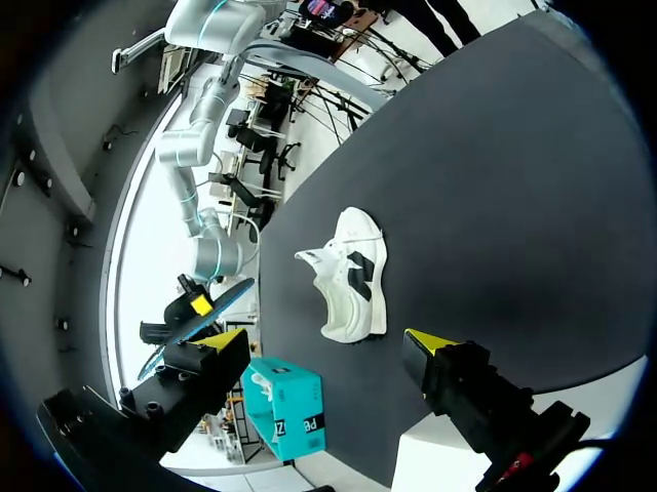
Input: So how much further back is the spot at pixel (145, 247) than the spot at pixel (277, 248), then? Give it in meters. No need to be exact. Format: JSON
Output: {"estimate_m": 1.5}
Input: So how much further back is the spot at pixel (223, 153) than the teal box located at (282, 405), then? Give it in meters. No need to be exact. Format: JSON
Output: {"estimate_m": 3.1}
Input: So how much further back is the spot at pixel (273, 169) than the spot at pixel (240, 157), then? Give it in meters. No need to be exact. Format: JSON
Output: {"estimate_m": 0.5}
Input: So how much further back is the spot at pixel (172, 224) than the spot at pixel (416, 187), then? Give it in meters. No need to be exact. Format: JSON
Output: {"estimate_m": 2.4}
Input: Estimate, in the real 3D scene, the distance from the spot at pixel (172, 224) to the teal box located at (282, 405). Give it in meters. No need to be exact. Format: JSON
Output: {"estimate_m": 3.4}
